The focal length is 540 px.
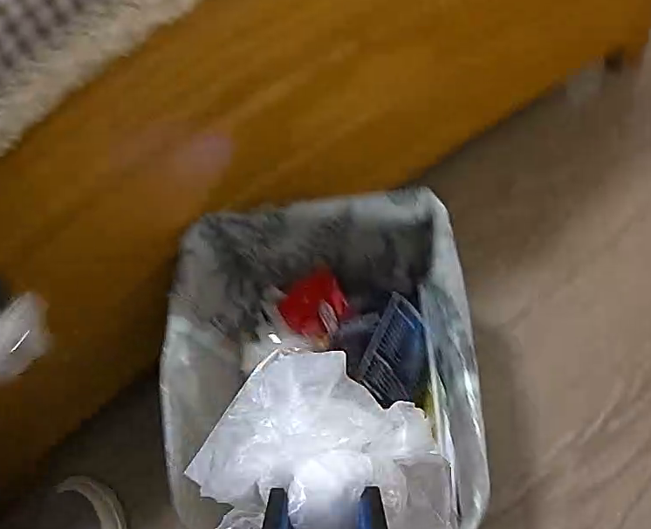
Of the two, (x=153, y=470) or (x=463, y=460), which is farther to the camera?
(x=153, y=470)

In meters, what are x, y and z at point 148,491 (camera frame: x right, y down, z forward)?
(-0.192, 0.236, 0.515)

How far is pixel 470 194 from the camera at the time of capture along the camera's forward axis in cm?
63.8

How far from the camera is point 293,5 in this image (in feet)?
1.166

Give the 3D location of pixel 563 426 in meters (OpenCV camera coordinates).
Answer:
(0.234, 0.150, 0.471)

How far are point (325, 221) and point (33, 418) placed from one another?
353mm

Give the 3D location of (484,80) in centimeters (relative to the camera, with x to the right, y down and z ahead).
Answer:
(17.2, -20.8, 55.3)

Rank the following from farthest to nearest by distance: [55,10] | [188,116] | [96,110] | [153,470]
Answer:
[153,470]
[188,116]
[96,110]
[55,10]

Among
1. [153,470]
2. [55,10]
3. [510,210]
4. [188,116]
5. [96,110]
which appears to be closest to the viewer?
[55,10]

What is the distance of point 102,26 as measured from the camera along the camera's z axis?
284 mm

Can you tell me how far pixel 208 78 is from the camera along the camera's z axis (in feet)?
1.180

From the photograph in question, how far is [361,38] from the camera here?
16.39 inches

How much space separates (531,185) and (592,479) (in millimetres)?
355

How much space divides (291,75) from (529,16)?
29.2cm

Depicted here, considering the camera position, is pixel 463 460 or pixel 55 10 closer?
pixel 55 10

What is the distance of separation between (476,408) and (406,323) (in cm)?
14.7

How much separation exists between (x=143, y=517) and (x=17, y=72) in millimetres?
449

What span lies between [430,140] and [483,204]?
10.8 cm

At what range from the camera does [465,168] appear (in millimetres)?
659

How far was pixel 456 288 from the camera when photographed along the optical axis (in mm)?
352

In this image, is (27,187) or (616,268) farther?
(616,268)

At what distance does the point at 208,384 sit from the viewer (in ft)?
1.341

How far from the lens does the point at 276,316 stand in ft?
1.620
